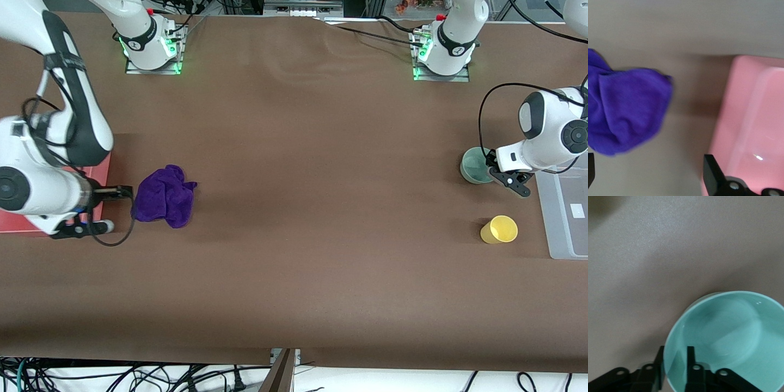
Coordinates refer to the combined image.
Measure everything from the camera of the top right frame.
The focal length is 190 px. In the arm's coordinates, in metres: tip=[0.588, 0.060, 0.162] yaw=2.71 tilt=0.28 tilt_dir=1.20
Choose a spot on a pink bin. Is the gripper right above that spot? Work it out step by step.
Pink bin: pixel (767, 133)
Where the gripper would land: (653, 91)
Gap right in the picture: about 0.219 m
Gap up in the picture: about -0.101 m
Picture right, in the arm's axes = (cos(yaw), sin(yaw)) = (cos(2.71), sin(2.71)) = (-0.908, 0.418)
Picture up, in the arm's axes = (-sin(yaw), cos(yaw)) = (-0.418, -0.908)
Move = gap right * picture right + gap up * picture up = 0.219 * (-0.908, 0.418) + (-0.101) * (-0.418, -0.908) = (-0.157, 0.183) m
Target = tip + move = (0.588, 0.060) + (-0.157, 0.183) = (0.431, 0.243) m
Distance to move = sqrt((-0.157)^2 + 0.183^2) = 0.241 m
Lined up (within 0.02 m)? 0.241 >= 0.02, so no
